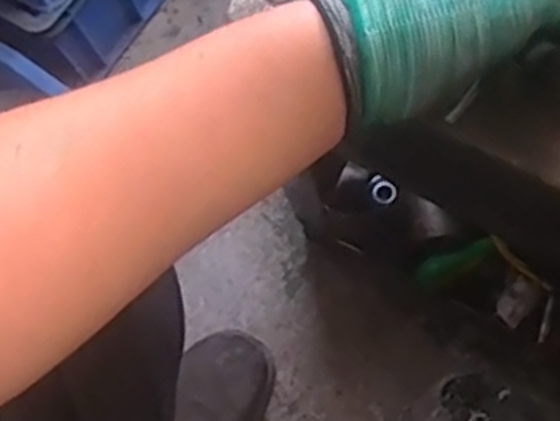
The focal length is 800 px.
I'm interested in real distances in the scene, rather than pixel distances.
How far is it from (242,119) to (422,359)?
548mm

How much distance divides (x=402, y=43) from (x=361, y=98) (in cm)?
3.0

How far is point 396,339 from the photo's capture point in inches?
31.78

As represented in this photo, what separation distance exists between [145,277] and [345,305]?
1.657 feet

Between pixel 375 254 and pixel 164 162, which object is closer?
pixel 164 162

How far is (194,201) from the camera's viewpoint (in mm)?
319

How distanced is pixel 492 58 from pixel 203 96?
0.383 feet

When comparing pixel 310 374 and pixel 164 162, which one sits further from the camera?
pixel 310 374

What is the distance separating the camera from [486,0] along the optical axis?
301 mm

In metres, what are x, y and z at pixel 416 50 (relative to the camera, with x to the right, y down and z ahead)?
(0.054, -0.063, 0.309)

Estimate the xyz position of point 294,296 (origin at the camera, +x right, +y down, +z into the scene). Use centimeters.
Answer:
(1.7, 8.8, 83.1)

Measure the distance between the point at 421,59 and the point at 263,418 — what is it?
560mm

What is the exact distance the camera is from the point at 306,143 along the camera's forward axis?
12.99 inches

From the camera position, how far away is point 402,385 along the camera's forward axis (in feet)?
2.612

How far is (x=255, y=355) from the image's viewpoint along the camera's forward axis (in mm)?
788

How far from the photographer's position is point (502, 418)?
2.418 feet

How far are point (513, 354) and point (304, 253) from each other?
23.7cm

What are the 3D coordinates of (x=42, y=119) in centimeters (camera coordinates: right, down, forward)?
(-9.0, -3.6, 32.2)

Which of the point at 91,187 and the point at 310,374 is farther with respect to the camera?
the point at 310,374

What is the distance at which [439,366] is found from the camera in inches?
31.19

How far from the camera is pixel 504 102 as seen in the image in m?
0.383
